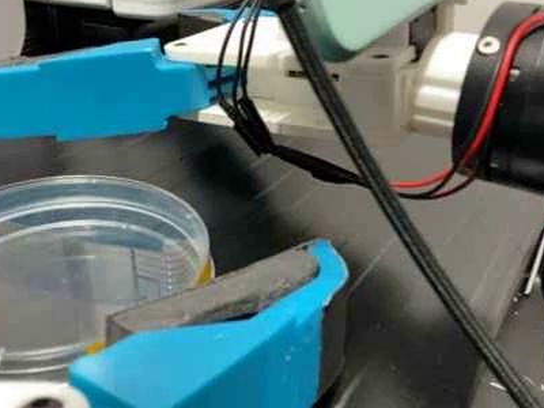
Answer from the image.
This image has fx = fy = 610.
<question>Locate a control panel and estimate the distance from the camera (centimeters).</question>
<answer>I can't answer that: there isn't a control panel in the photo.</answer>
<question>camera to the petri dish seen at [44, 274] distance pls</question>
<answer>About 18.6 cm.</answer>
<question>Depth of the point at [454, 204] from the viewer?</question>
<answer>About 25.9 cm.</answer>
